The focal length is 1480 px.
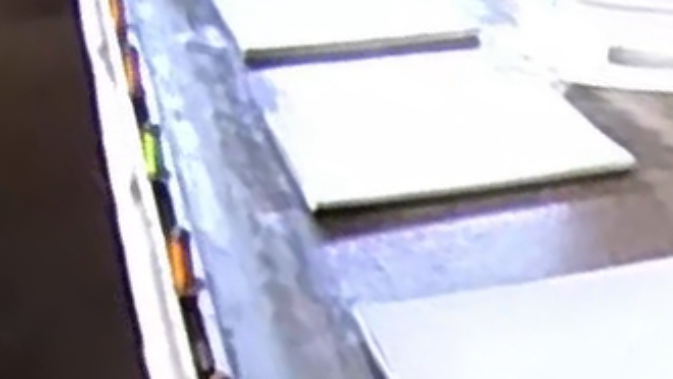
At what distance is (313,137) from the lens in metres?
1.33

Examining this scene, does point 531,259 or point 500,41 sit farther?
point 500,41

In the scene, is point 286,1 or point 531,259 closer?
point 531,259

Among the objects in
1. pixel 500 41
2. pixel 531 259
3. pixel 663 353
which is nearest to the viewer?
pixel 663 353

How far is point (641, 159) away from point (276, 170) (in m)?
0.31

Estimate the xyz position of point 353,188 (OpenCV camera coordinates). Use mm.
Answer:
(14, -1, 1222)

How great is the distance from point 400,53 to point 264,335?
0.59m

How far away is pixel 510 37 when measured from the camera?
1563mm

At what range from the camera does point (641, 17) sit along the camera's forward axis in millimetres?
1360

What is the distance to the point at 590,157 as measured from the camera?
4.037 ft

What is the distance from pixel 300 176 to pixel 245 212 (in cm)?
7.7

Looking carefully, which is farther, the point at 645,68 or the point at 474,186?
the point at 645,68

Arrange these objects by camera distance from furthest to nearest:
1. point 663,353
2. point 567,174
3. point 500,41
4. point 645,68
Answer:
point 500,41, point 645,68, point 567,174, point 663,353

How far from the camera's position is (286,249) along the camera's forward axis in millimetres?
1122

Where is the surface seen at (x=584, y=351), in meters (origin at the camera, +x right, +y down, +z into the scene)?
(0.157, 0.103, 0.929)

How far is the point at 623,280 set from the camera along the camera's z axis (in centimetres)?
101.3

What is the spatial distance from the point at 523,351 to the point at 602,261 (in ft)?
0.52

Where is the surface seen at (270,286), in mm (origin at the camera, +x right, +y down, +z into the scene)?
(-47, 70, 1071)

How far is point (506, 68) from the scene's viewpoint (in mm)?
1485

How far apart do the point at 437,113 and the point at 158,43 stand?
1.166ft

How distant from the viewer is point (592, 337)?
94.3 cm

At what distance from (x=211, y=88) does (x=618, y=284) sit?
57.0cm

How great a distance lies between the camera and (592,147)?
1.24 metres
